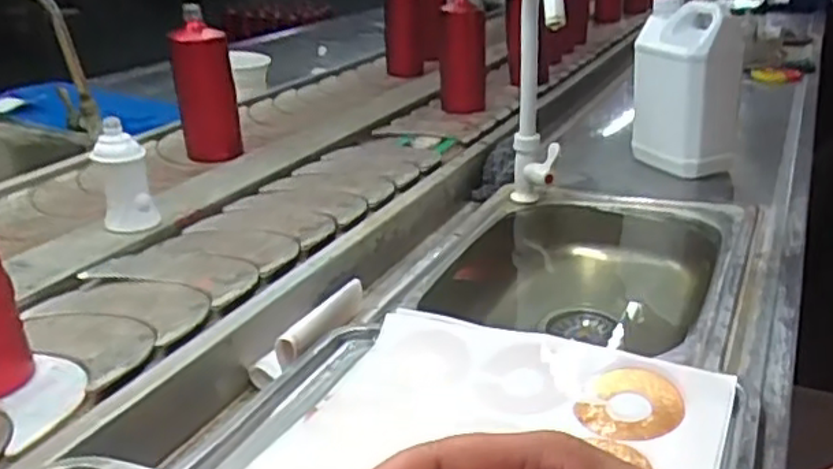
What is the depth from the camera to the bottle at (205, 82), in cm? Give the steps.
Edges: (189, 3), (219, 162)
Physical size across the line of sight ≈ 25.0 cm
Apparent size = √((219 - 189)² + (162 - 3)²) = 162 px
Focal length ≈ 780 px
Depth = focal length × physical size / apparent size = 780 × 25.0 / 162 = 120.4 cm
